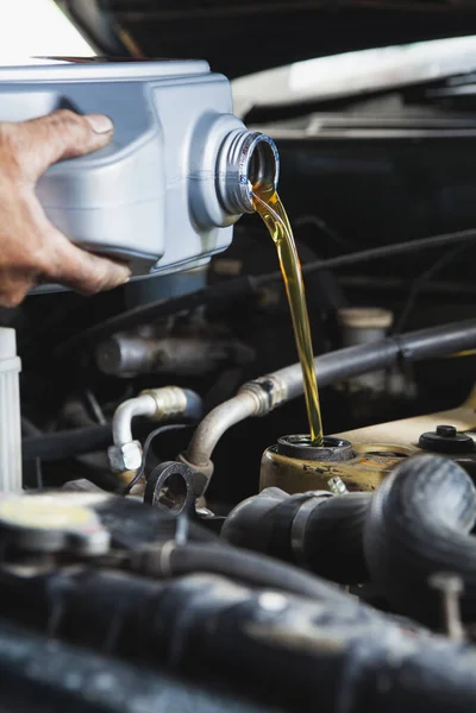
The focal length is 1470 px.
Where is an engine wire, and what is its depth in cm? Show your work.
Location: (146, 450)
Endpoints: (123, 494), (171, 423)
Size in pixels = √((171 − 123)² + (494 − 423)²) = 86 px
Actual size ≈ 8.6 cm
Distance from the camera = focal length × actual size ÷ size in pixels = 1470 × 8.6 ÷ 86 = 147.0 cm
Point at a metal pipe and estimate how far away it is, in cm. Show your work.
Location: (151, 410)
Endpoints: (108, 455), (186, 389)
Size in pixels = √((186 − 108)² + (455 − 389)²) = 102 px
Actual size ≈ 10.4 cm
Distance from the camera = focal length × actual size ÷ size in pixels = 1470 × 10.4 ÷ 102 = 149.9 cm
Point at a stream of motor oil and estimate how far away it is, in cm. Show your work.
Location: (295, 301)
Endpoints: (269, 191), (321, 443)
Size in pixels = √((321 − 269)² + (443 − 191)²) = 257 px
Actual size ≈ 24.4 cm
Distance from the camera = focal length × actual size ÷ size in pixels = 1470 × 24.4 ÷ 257 = 139.6 cm
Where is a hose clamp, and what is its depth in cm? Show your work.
Location: (267, 392)
Endpoints: (239, 391), (287, 393)
Size in pixels = √((287 − 239)² + (393 − 391)²) = 48 px
Actual size ≈ 4.8 cm
Distance from the camera = focal length × actual size ÷ size in pixels = 1470 × 4.8 ÷ 48 = 147.0 cm
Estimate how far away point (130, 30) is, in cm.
173.2
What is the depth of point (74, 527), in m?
0.940
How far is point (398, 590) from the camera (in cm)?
98.0
